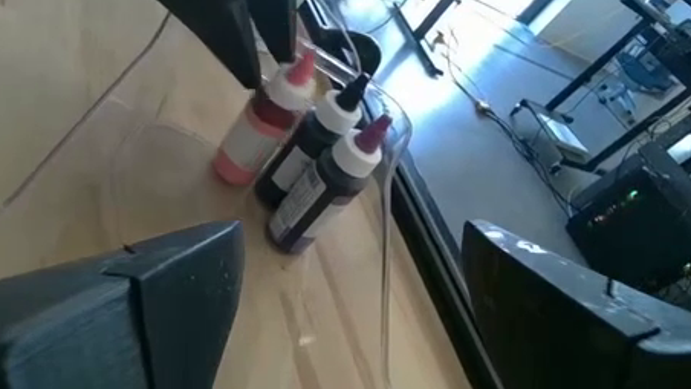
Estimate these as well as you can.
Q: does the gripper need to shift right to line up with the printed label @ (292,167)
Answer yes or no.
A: No.
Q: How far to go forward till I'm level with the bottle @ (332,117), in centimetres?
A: Around 20.3 cm.
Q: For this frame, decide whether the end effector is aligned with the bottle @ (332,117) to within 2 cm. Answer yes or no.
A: No.
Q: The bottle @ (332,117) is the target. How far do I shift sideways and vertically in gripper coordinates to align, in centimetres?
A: Right 0.1 cm; down 3.1 cm.
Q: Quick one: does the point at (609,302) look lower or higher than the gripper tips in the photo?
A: Lower.
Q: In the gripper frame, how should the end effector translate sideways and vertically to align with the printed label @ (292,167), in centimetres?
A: Left 2.5 cm; down 6.8 cm.
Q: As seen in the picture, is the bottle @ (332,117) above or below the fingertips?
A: Above.
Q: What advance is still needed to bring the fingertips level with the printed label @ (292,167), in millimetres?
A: Around 210 mm.
